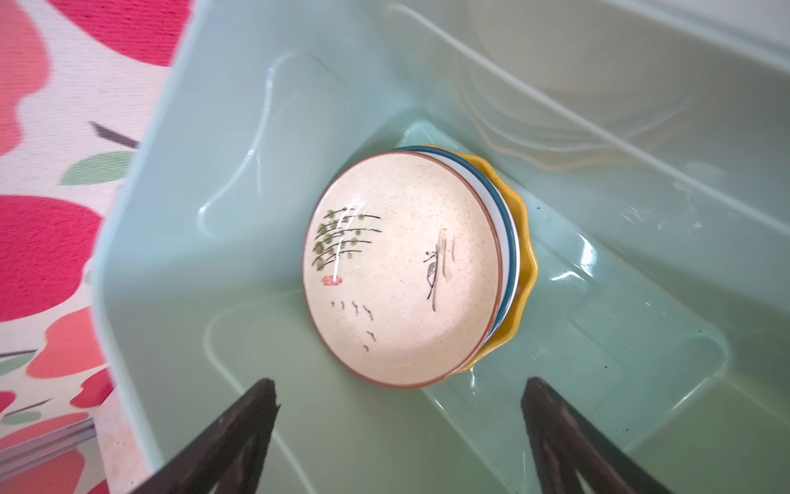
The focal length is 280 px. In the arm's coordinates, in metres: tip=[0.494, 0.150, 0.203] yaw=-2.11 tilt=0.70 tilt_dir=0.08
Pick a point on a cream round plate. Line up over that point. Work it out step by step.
Cream round plate: at (401, 274)
Spot straight below the gripper: (471, 320)
Gap right in the picture ≈ -0.060 m
Gap up in the picture ≈ 0.032 m
Picture right, in the arm's axes = (cos(yaw), sin(yaw)) = (cos(-2.11), sin(-2.11)) = (-0.513, -0.858)
Picture up, in the arm's axes = (-sin(yaw), cos(yaw)) = (0.858, -0.513)
Move = gap right · picture right + gap up · picture up = -0.060 · (-0.513, -0.858) + 0.032 · (0.858, -0.513) = (0.058, 0.035) m
Goal = tip + move = (0.494, 0.150) + (0.058, 0.035) = (0.552, 0.185) m
Length of the move = √(0.058² + 0.035²) = 0.068 m
Lined up before the move (within 0.02 m)? 0.068 ≥ 0.02, so no
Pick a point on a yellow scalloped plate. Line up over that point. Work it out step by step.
Yellow scalloped plate: at (528, 264)
Spot straight below the gripper: (471, 320)
Gap right in the picture ≈ 0.041 m
Gap up in the picture ≈ 0.039 m
Picture right, in the arm's axes = (cos(yaw), sin(yaw)) = (cos(-2.11), sin(-2.11)) = (-0.513, -0.858)
Picture up, in the arm's axes = (-sin(yaw), cos(yaw)) = (0.858, -0.513)
Move = gap right · picture right + gap up · picture up = 0.041 · (-0.513, -0.858) + 0.039 · (0.858, -0.513) = (0.012, -0.055) m
Goal = tip + move = (0.494, 0.150) + (0.012, -0.055) = (0.506, 0.095) m
Length of the move = √(0.012² + (-0.055)²) = 0.056 m
Lined up before the move (within 0.02 m)? 0.056 ≥ 0.02, so no
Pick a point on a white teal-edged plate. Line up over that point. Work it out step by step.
White teal-edged plate: at (510, 239)
Spot straight below the gripper: (471, 320)
Gap right in the picture ≈ 0.030 m
Gap up in the picture ≈ 0.057 m
Picture right, in the arm's axes = (cos(yaw), sin(yaw)) = (cos(-2.11), sin(-2.11)) = (-0.513, -0.858)
Picture up, in the arm's axes = (-sin(yaw), cos(yaw)) = (0.858, -0.513)
Move = gap right · picture right + gap up · picture up = 0.030 · (-0.513, -0.858) + 0.057 · (0.858, -0.513) = (0.034, -0.055) m
Goal = tip + move = (0.494, 0.150) + (0.034, -0.055) = (0.528, 0.095) m
Length of the move = √(0.034² + (-0.055)²) = 0.065 m
Lined up before the move (within 0.02 m)? 0.065 ≥ 0.02, so no
